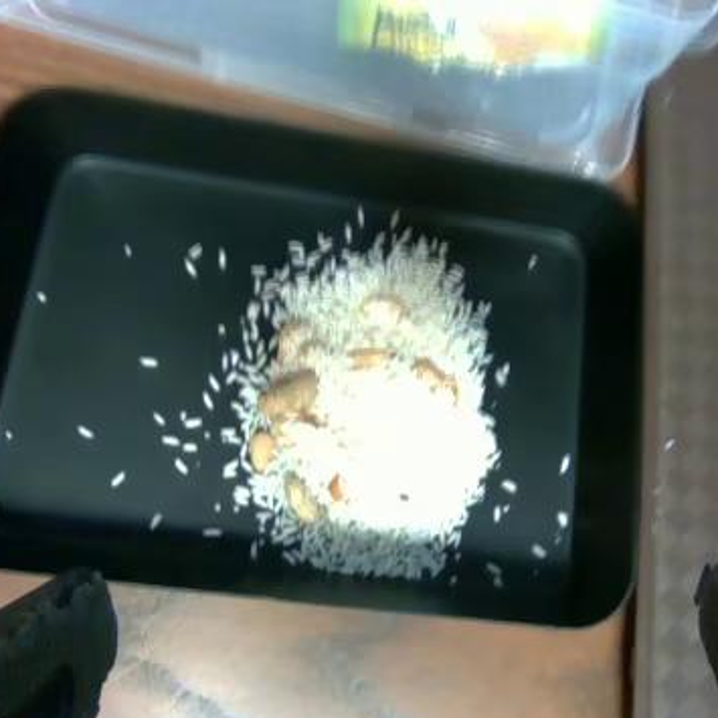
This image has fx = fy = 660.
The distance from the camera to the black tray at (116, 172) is 29.8cm.
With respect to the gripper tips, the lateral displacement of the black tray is 13.0cm to the left.
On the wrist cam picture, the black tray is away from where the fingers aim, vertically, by 2.0cm up.
